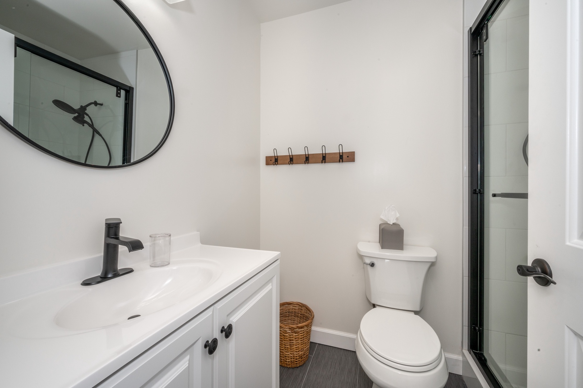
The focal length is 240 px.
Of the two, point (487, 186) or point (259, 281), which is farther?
point (487, 186)

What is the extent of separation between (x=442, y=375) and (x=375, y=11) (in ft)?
7.08

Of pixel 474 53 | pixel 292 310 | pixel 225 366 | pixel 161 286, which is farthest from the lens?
pixel 292 310

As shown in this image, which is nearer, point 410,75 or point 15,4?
point 15,4

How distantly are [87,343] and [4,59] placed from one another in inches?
30.3

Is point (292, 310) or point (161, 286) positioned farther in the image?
point (292, 310)

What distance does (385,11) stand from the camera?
5.55 feet

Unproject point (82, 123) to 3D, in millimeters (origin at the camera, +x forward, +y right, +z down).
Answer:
(818, -702, -237)

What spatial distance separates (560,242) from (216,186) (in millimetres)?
1401

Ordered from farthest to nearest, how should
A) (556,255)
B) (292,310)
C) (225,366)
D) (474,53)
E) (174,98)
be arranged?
(292,310) → (474,53) → (174,98) → (225,366) → (556,255)

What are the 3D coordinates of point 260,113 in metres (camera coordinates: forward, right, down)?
(2.00, -0.26, -0.66)

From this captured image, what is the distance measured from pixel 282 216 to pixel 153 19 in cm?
139

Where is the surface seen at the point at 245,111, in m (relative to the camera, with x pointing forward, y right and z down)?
(1.77, -0.33, -0.60)

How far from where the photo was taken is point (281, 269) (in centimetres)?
195

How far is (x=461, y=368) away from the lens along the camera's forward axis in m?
1.54

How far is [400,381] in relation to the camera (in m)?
1.00

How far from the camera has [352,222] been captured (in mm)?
1751

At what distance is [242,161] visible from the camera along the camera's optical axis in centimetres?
172

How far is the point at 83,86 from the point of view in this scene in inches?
32.4

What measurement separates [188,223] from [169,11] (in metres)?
1.00

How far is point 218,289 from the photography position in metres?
0.71

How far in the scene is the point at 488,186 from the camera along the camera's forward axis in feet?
4.33

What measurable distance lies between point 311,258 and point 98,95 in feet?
5.08
